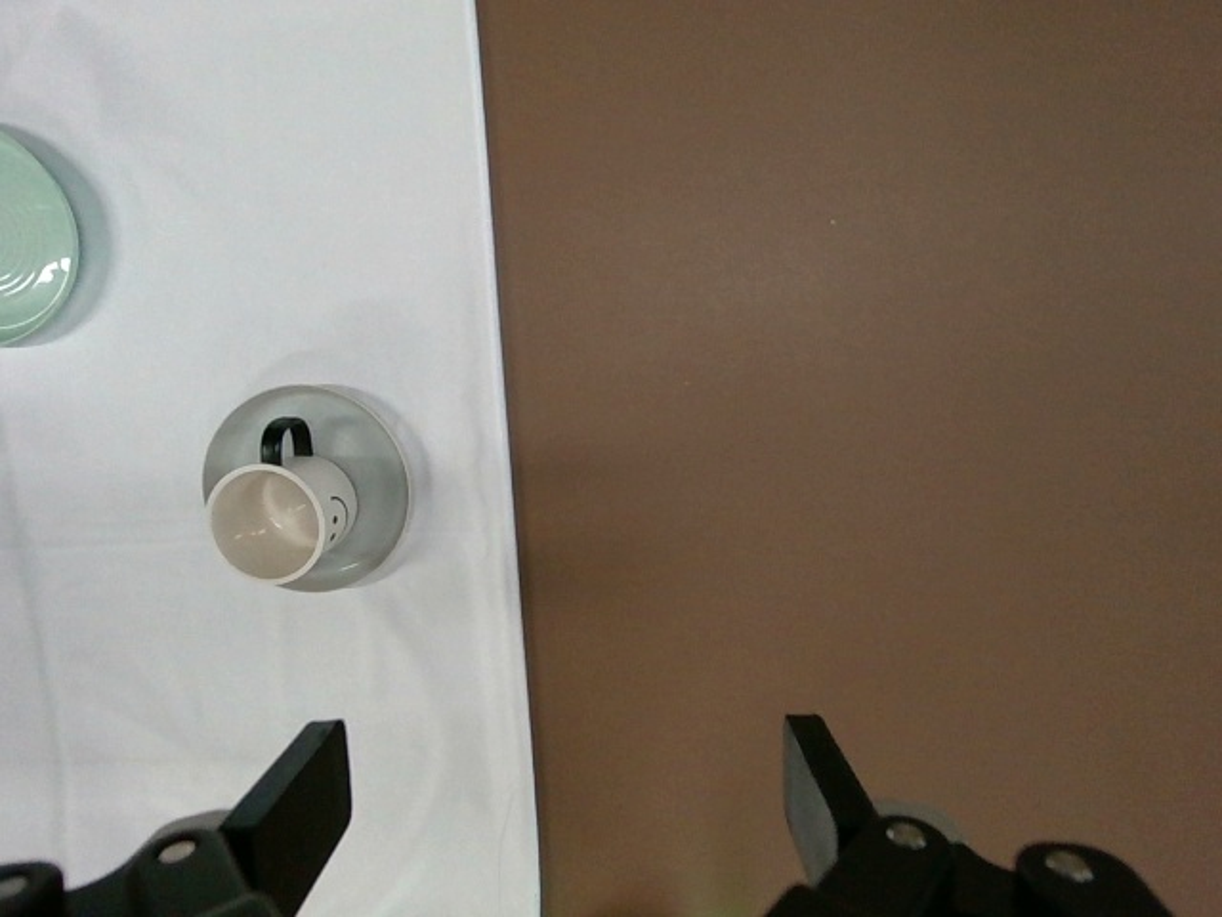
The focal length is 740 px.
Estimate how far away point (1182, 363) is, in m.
0.612
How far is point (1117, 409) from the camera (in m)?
0.620
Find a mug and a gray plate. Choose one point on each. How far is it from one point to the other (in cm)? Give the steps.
Mug: at (281, 511), depth ≈ 65.9 cm
Gray plate: at (350, 434), depth ≈ 64.6 cm
Difference across the image ≈ 9.5 cm
Depth difference = 65.9 - 64.6 = 1.3 cm
Total distance = √(difference across the image² + depth difference²) = √(9.5² + 1.3²) = 9.6 cm
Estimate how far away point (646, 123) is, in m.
0.601
